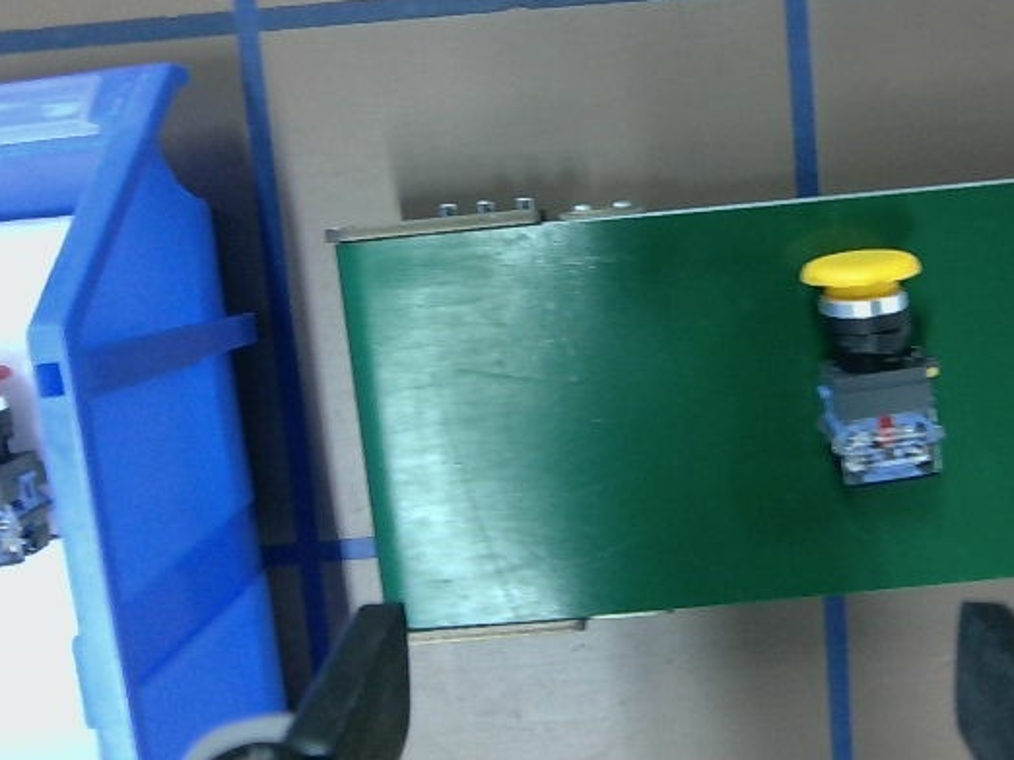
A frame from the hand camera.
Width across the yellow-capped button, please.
0.7 inches.
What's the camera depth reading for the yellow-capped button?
12.5 inches.
